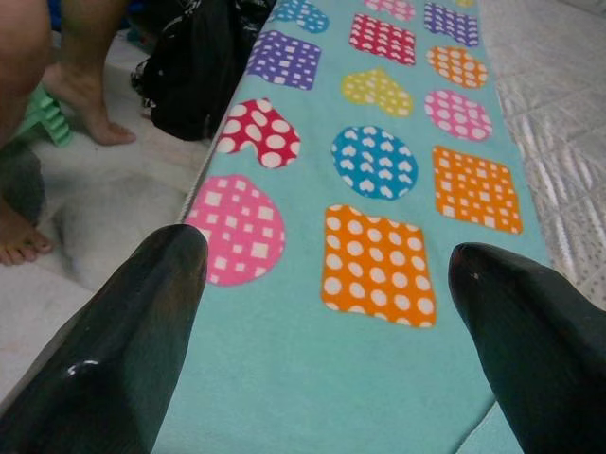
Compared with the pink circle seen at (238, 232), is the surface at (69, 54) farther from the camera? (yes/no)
yes
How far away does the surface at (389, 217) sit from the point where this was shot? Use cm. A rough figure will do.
Looks like 49 cm.
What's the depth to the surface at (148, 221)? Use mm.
Maybe 856 mm.
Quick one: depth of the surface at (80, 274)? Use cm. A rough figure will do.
About 78 cm from the camera.
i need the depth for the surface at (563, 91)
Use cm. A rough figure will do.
Depth: 82 cm.
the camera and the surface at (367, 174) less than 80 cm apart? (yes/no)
yes
